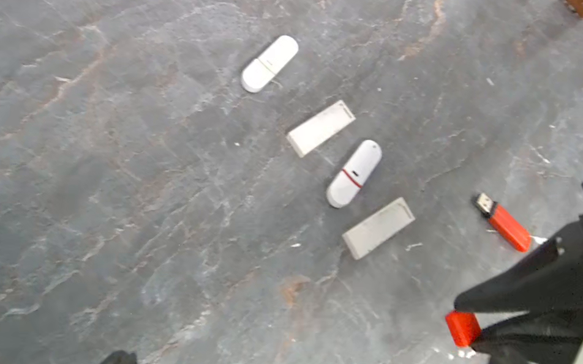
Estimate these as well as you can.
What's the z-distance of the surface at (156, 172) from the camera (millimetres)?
~247 millimetres
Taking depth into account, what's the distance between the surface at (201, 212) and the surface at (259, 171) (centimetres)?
~4.6 centimetres
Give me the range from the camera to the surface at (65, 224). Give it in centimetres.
~22.0 centimetres
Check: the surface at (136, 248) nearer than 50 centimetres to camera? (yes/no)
yes
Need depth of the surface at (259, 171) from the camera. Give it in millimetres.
~272 millimetres
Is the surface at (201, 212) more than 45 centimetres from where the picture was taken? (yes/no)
no
